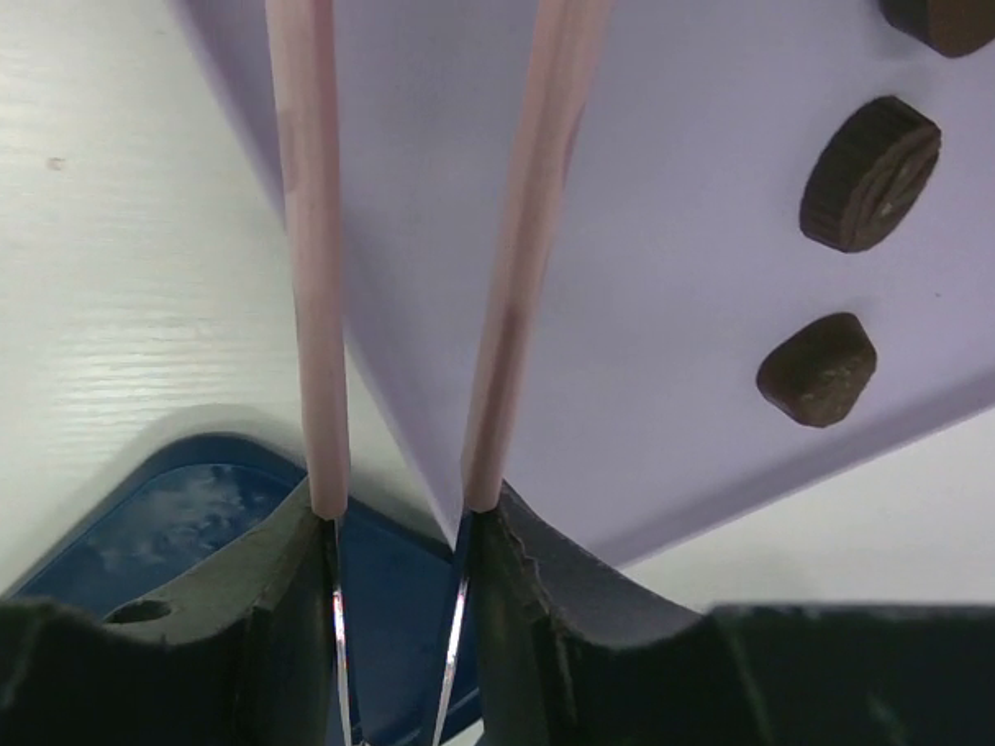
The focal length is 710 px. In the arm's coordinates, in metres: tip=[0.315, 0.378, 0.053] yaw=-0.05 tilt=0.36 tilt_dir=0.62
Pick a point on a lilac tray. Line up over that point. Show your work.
Lilac tray: at (653, 450)
Where the gripper would land: (371, 395)
Offset right in the picture ≈ 0.093 m
Offset up in the picture ≈ -0.048 m
Picture right, in the arm's axes = (cos(yaw), sin(yaw)) = (cos(-0.05), sin(-0.05)) = (0.999, -0.050)
Picture up, in the arm's axes = (-sin(yaw), cos(yaw)) = (0.050, 0.999)
Move = offset right * picture right + offset up * picture up = 0.093 * (0.999, -0.050) + (-0.048) * (0.050, 0.999) = (0.091, -0.053) m
New position = tip + move = (0.315, 0.378) + (0.091, -0.053) = (0.406, 0.325) m
Distance to move = sqrt(0.091^2 + (-0.053)^2) = 0.105 m
Already lined up (within 0.02 m)? 0.105 >= 0.02, so no
